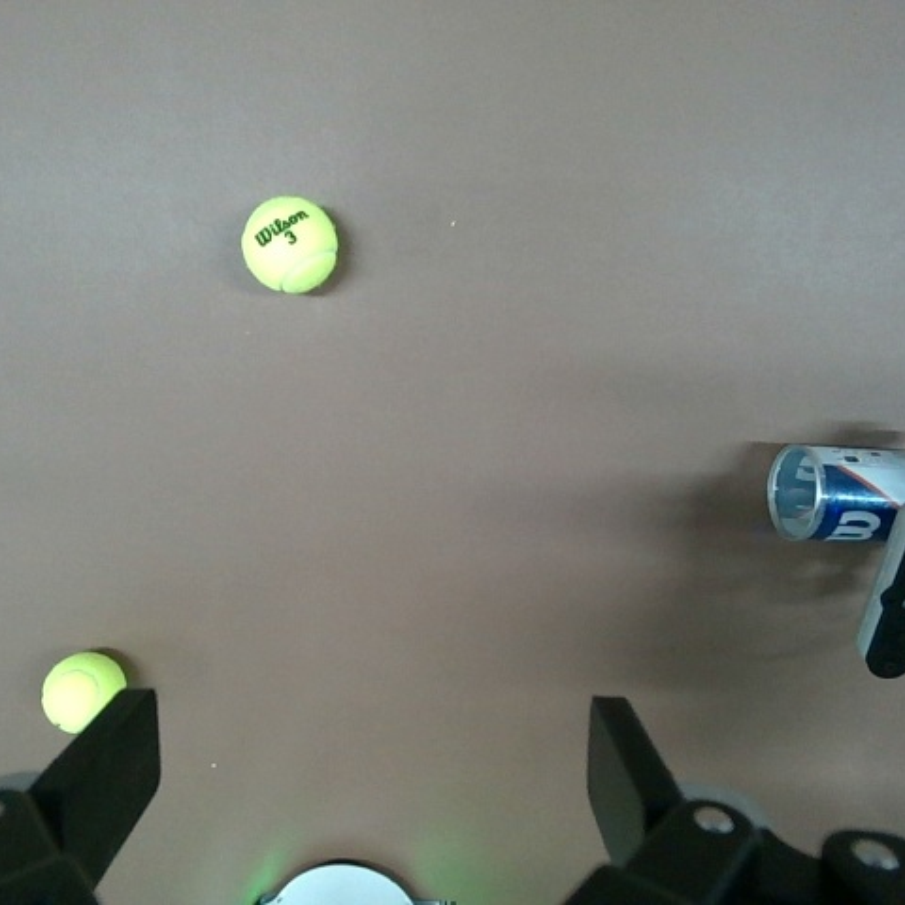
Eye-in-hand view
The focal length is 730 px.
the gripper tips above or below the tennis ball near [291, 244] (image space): below
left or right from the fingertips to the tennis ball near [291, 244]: left
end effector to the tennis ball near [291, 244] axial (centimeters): 36.7
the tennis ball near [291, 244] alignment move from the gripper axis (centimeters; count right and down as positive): -8.1, -18.3
